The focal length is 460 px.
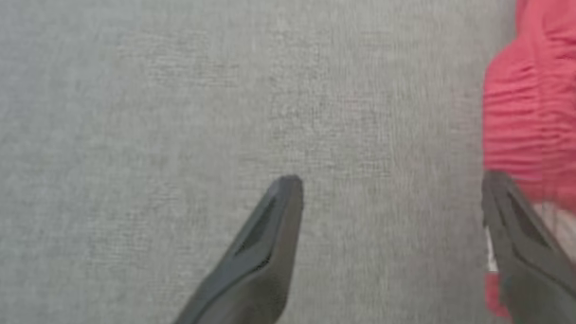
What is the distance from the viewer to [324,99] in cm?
18.2

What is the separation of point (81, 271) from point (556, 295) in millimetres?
145

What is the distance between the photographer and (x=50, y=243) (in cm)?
16.9

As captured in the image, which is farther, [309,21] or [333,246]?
[309,21]

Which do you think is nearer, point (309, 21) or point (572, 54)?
point (572, 54)

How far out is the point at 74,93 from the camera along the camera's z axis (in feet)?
0.65

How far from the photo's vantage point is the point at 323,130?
6.90 inches

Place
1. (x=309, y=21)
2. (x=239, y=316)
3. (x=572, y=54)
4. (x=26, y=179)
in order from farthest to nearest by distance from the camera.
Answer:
(x=309, y=21) → (x=26, y=179) → (x=572, y=54) → (x=239, y=316)

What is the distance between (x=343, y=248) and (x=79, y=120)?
11.1cm

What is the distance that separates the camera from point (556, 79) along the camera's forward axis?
0.10 metres

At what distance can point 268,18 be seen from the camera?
20.8cm

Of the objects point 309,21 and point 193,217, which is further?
point 309,21

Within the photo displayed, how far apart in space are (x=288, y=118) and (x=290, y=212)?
3.45 inches

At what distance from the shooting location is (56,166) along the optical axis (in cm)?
18.3

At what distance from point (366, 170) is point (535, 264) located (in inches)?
3.77

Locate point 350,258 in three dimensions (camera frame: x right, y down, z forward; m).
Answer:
(0.021, 0.032, 0.153)

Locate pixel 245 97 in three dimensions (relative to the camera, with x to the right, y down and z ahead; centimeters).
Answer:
(-1.6, -2.5, 18.7)

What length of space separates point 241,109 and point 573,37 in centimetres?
12.1

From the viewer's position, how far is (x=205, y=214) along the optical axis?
0.17 m

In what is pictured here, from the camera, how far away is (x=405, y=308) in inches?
5.70

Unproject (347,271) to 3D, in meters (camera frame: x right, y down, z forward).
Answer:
(0.019, 0.036, 0.152)

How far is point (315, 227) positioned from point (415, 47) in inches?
3.50

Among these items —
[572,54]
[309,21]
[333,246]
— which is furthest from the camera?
[309,21]
